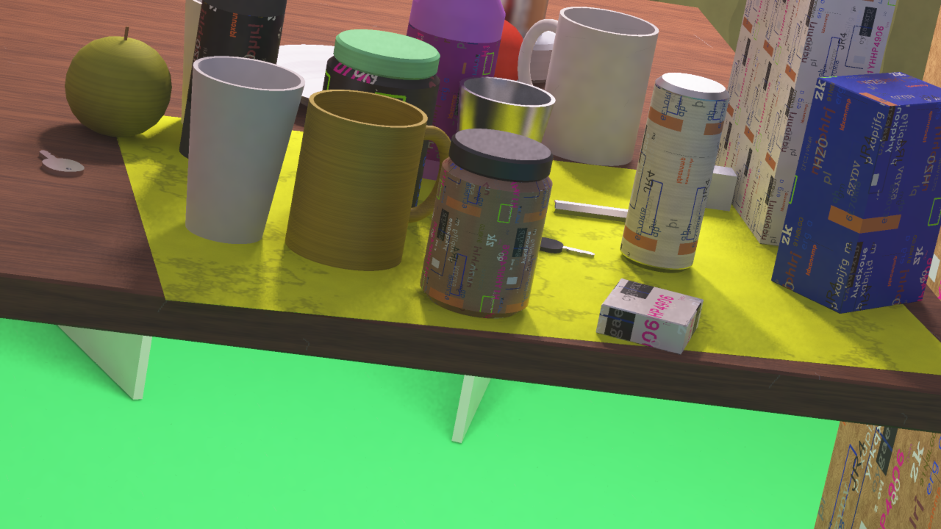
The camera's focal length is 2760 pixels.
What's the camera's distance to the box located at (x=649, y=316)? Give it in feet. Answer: 5.9
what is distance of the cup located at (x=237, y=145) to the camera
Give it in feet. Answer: 5.9
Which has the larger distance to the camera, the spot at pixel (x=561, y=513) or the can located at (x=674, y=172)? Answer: spot at pixel (x=561, y=513)
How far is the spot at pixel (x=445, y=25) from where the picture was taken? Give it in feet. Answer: 6.6
